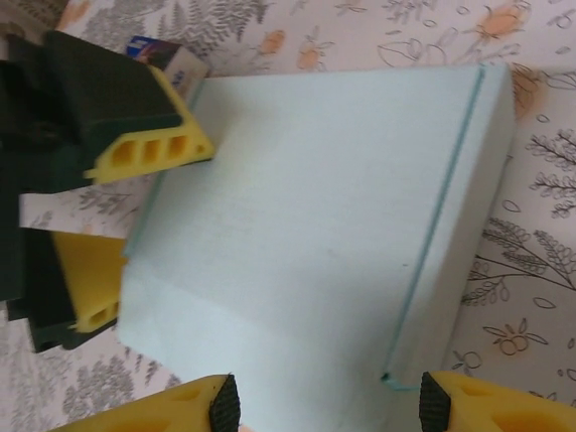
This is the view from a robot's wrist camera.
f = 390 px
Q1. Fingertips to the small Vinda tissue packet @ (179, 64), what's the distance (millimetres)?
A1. The small Vinda tissue packet @ (179, 64) is 245 mm away.

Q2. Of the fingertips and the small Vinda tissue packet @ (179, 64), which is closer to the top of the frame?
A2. The small Vinda tissue packet @ (179, 64) is nearer the top of the frame than the fingertips.

